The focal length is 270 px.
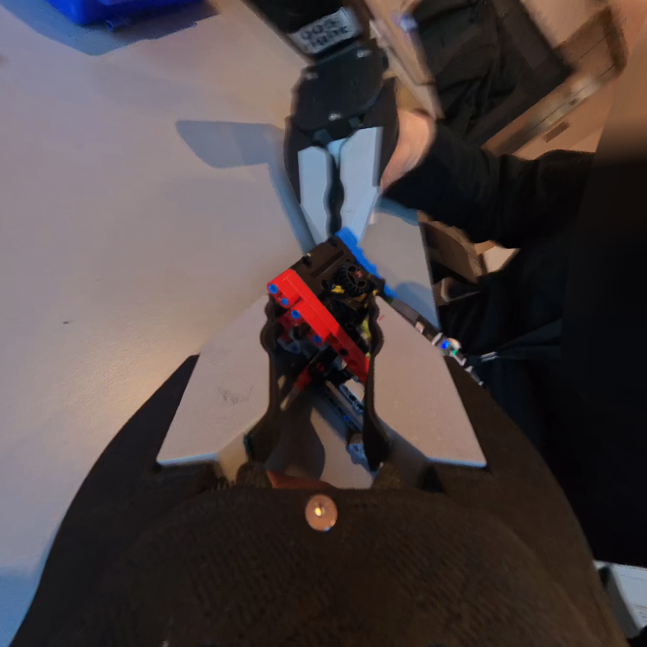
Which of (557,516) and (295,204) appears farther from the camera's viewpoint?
(295,204)

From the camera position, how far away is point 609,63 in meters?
3.841

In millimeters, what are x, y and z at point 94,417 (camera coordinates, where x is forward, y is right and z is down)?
(107, -90, 37)

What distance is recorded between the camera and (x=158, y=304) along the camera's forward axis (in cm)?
13.9

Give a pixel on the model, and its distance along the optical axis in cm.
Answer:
(325, 311), 13.5 cm

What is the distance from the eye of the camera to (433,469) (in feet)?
0.202

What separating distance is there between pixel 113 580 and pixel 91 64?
0.870 ft

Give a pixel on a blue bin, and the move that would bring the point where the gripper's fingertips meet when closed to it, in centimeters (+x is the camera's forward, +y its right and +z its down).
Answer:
(115, 12), offset (3.5, -14.3, -20.0)

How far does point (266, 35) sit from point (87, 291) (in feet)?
1.350

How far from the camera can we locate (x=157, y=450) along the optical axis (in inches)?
2.52

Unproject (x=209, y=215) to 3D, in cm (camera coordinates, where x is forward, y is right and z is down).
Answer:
(18.0, -7.6, -7.1)

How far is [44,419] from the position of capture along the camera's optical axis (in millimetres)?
99

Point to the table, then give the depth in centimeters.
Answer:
[105, 245], 13.4 centimeters

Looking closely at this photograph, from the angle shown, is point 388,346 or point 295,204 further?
point 295,204

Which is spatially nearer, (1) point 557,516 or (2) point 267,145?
(1) point 557,516

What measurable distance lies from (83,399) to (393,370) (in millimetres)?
120

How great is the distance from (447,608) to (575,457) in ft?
1.015

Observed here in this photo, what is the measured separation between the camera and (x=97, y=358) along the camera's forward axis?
115 millimetres

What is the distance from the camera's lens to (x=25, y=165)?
12.7 centimetres

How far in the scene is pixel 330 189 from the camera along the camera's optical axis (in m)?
0.208
